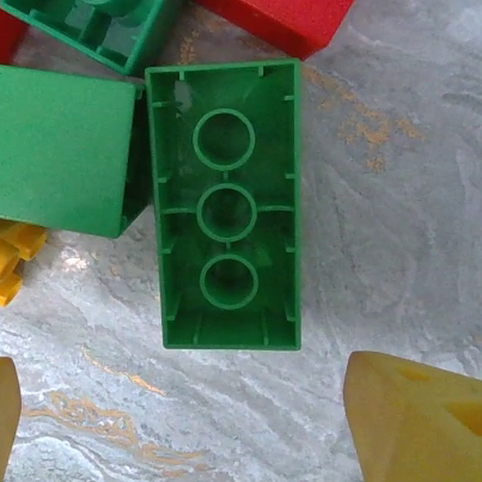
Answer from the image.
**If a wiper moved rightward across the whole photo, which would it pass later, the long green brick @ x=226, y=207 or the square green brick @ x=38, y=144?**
the long green brick

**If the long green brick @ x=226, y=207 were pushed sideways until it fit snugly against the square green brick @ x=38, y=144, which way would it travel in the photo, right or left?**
left

